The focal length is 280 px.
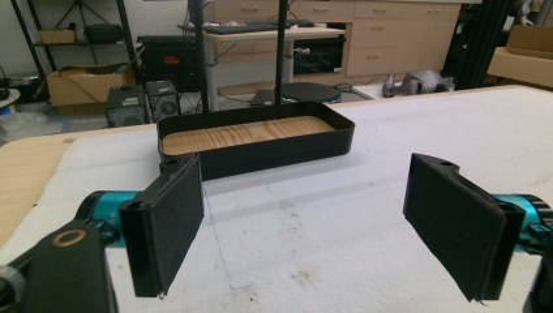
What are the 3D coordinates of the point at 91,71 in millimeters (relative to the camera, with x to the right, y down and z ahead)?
(-1527, -708, 2322)

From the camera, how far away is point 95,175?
273mm

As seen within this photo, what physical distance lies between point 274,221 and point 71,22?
324.5cm

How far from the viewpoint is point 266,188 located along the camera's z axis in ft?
0.848

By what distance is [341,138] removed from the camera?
0.303 meters

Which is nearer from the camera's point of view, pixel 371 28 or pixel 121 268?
pixel 121 268

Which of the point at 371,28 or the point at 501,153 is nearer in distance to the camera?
the point at 501,153

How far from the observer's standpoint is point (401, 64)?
3021 mm

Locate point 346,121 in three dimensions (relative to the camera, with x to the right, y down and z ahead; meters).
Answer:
(0.081, -0.041, 0.332)

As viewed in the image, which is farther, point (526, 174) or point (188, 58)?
point (188, 58)

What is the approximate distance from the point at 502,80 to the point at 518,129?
174.3 centimetres

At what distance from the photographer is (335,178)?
27.4 cm

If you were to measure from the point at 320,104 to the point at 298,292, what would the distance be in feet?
0.839

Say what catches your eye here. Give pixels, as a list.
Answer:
- wooden floor (261, 136)

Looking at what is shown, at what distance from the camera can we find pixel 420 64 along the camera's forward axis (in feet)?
10.092

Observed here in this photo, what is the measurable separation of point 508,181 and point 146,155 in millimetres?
367

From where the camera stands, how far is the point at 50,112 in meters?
2.220

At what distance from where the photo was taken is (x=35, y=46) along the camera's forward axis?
92.05 inches
